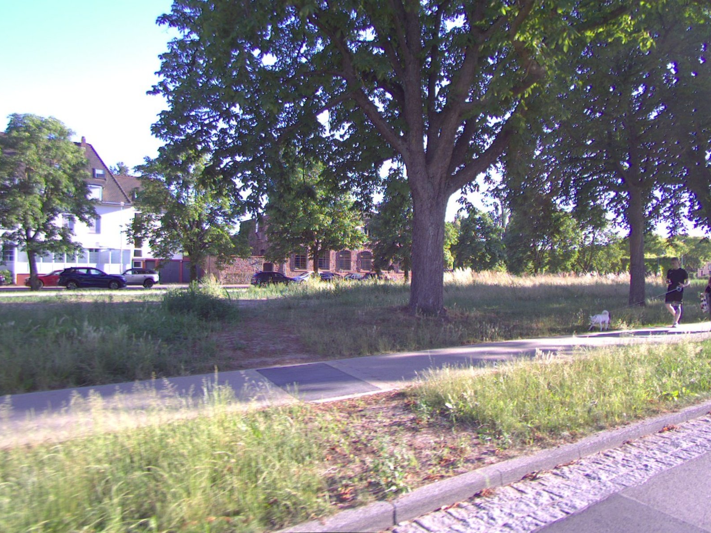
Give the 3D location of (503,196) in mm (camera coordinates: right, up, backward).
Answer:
(5817, 2648, -17540)

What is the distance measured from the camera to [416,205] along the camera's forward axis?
1047 cm

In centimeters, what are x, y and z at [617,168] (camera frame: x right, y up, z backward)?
(915, 329, -1578)

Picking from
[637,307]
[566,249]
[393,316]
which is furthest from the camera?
[566,249]

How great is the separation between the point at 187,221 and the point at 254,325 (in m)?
26.0

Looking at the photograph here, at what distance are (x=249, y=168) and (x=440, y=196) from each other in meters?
4.62

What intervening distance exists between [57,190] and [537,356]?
99.7 feet

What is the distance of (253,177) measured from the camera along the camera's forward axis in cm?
987

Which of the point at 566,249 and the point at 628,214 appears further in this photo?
the point at 566,249

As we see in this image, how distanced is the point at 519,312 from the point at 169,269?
145 feet

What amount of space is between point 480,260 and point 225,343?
42.7m

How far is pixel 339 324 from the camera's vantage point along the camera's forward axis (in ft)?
28.9

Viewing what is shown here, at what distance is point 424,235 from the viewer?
10.4m

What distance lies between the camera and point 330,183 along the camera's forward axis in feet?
44.6

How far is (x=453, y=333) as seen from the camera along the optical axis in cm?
876

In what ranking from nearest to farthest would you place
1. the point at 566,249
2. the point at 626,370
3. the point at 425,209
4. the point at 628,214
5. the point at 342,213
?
the point at 626,370 → the point at 425,209 → the point at 628,214 → the point at 342,213 → the point at 566,249

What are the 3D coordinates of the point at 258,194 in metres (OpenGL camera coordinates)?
(-2.09, 1.48, -9.36)

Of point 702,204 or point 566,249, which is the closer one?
point 702,204

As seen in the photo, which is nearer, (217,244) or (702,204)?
(702,204)

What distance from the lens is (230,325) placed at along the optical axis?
8411mm

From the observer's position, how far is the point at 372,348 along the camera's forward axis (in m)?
7.47

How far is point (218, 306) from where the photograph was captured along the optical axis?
31.7 feet

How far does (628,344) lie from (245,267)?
4297 cm
